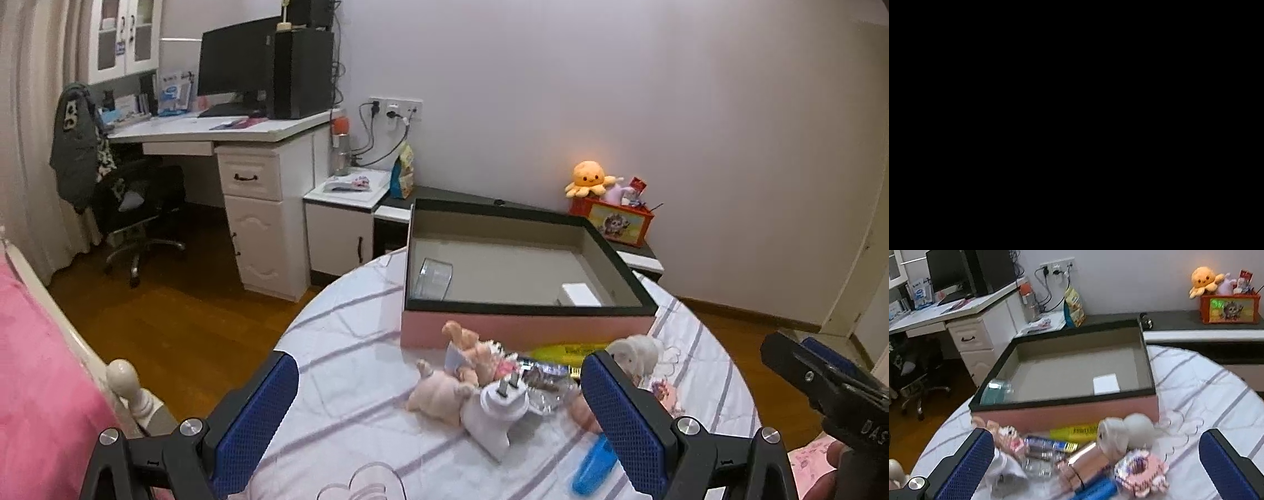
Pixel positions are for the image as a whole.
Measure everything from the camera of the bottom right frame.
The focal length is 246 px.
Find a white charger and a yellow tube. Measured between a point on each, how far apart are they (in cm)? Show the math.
White charger: pixel (1106, 384), depth ~ 37.4 cm
Yellow tube: pixel (1074, 432), depth ~ 32.0 cm
Gap in the image plane ~ 7.5 cm
Depth gap = 37.4 - 32.0 = 5.4 cm
Total distance = sqrt(gap in the image plane**2 + depth gap**2) = sqrt(7.5**2 + 5.4**2) = 9.2 cm
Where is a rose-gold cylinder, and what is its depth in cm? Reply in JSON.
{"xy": [1084, 463], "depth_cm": 24.6}
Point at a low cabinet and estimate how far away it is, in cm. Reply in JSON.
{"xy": [1211, 331], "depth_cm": 111.7}
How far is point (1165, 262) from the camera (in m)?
1.29
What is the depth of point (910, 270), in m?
1.82
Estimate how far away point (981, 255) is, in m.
1.20
